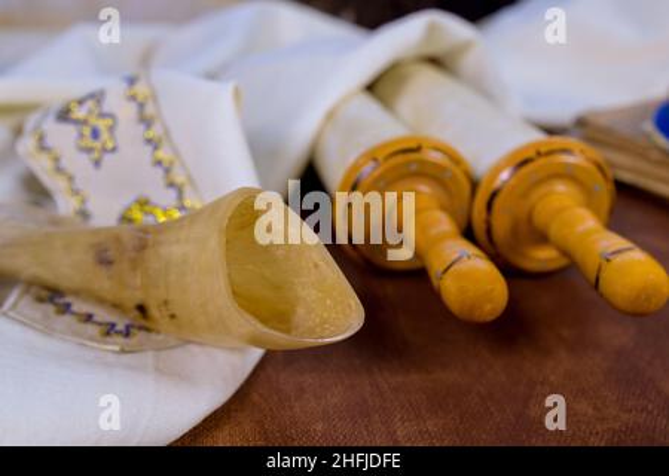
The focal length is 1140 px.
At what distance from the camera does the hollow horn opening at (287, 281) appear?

39.0 cm

